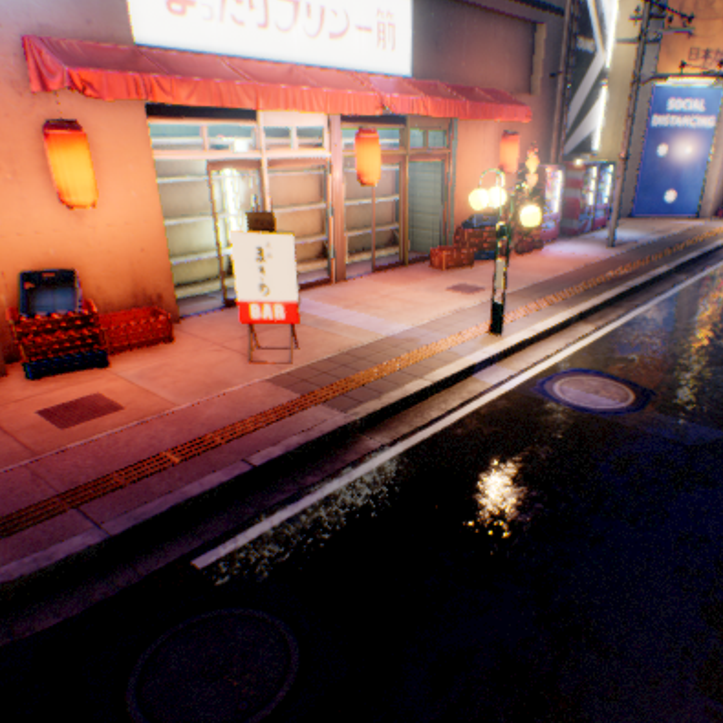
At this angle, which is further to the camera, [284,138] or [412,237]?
[412,237]

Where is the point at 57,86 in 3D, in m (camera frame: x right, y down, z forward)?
(-3.40, -3.08, 7.42)

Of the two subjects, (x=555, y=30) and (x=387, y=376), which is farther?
(x=555, y=30)

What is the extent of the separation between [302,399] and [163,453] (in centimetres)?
170

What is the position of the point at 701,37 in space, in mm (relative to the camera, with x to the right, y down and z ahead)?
(11589, -10870, 19656)

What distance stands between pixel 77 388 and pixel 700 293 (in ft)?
39.4

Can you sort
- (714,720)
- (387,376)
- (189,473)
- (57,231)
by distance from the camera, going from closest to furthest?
(714,720), (189,473), (387,376), (57,231)

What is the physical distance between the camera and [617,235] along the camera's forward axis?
60.1 ft

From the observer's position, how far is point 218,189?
12051mm

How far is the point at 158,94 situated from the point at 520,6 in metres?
10.5

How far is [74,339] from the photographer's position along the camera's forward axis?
308 inches

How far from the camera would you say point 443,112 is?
39.1 feet

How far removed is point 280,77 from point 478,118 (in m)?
4.81

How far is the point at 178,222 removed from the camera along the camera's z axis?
11040mm

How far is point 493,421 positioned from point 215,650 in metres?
4.09

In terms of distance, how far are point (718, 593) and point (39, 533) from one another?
5.27 meters

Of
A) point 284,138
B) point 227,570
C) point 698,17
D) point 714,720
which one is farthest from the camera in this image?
point 698,17

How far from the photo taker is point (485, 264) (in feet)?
46.5

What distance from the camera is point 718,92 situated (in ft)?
66.3

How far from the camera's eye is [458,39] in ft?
44.7

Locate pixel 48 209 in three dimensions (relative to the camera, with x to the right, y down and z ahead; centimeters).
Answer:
(-396, -190, 826)

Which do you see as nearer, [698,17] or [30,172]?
[30,172]

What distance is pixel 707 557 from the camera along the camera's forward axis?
14.5 ft
